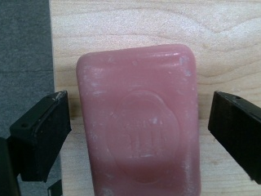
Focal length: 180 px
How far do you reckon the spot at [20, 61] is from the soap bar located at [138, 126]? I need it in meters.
0.818 meters.
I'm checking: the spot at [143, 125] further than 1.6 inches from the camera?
Yes.
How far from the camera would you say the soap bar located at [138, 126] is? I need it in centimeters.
7.4 centimeters.
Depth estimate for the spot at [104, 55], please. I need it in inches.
2.8 inches.
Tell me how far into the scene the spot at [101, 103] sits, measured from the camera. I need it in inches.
2.9 inches.
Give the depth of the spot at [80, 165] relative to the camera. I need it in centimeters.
11.0 centimeters.
